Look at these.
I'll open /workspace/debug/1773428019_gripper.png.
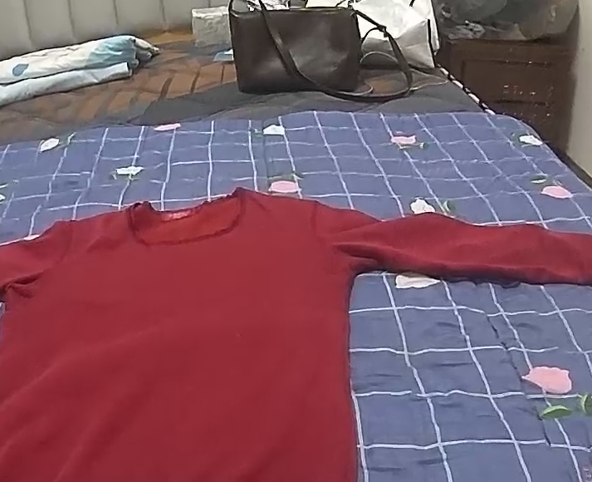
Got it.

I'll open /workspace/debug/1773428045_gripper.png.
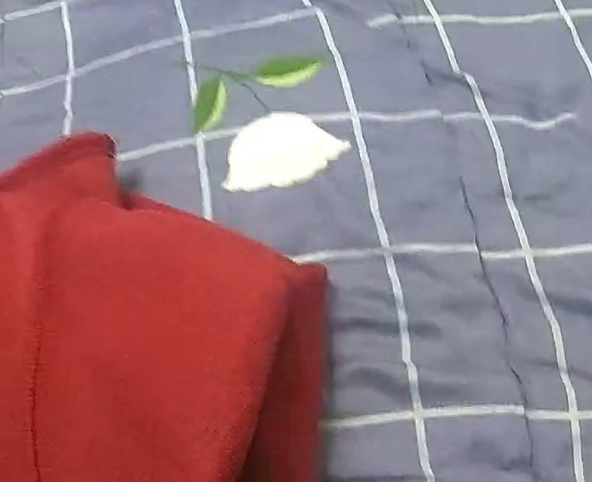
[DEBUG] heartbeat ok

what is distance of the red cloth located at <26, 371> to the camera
That's 21.0 centimetres.

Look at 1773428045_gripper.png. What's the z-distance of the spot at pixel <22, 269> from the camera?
About 23.0 centimetres from the camera.

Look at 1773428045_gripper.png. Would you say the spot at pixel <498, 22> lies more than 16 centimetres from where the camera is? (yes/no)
Yes.

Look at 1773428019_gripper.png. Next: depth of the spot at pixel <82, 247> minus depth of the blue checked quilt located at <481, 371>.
The gap is 22.1 centimetres.

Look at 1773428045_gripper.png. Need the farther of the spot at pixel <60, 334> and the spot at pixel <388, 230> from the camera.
It would be the spot at pixel <388, 230>.

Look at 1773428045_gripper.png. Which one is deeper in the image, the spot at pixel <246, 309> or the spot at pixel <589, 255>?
I think the spot at pixel <589, 255>.

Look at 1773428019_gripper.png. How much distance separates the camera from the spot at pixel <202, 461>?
Roughly 48.5 centimetres from the viewpoint.

